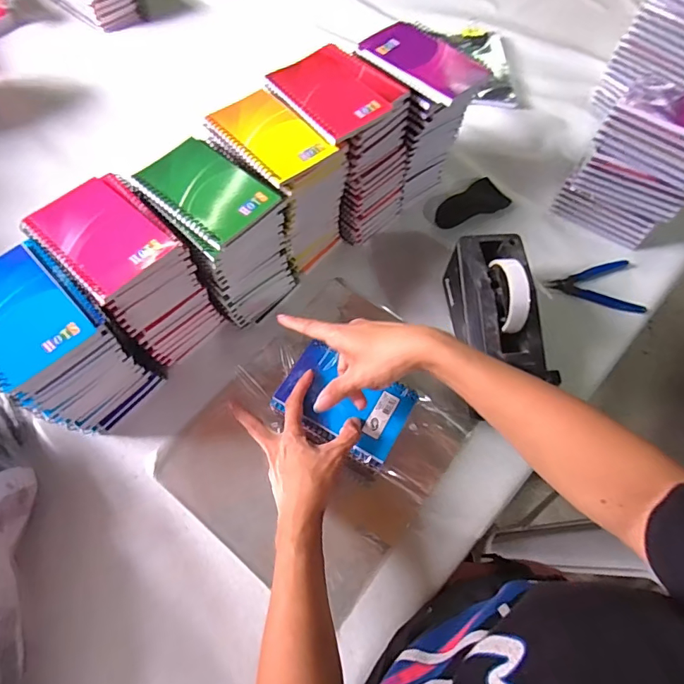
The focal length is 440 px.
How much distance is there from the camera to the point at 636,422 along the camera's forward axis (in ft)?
3.917

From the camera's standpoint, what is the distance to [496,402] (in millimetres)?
341

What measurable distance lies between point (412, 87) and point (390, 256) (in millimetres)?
205

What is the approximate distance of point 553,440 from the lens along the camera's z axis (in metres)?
0.320

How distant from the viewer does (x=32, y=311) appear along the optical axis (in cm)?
37.5

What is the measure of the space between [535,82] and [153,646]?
1.094m

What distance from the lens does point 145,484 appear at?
0.458 meters

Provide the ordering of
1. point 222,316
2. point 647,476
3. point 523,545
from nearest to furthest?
point 647,476 < point 222,316 < point 523,545

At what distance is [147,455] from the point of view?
475 millimetres

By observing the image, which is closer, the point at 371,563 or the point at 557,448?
the point at 557,448

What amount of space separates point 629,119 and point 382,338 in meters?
0.418

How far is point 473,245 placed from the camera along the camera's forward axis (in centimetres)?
51.1

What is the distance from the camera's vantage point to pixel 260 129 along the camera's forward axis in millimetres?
459

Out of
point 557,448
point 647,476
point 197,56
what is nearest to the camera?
point 647,476

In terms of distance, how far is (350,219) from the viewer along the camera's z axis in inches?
22.59

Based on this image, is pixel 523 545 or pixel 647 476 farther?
pixel 523 545

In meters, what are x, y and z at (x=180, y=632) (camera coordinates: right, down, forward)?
(-0.145, 0.261, 0.399)

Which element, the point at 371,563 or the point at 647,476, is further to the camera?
the point at 371,563

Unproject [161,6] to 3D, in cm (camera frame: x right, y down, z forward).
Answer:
(-33.6, -62.6, 82.8)

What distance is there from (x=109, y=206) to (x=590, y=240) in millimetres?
610

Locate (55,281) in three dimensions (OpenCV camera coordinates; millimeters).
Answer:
(-252, -54, 391)

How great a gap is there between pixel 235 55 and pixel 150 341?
60.9 centimetres

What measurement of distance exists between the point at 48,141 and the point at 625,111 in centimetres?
79.8
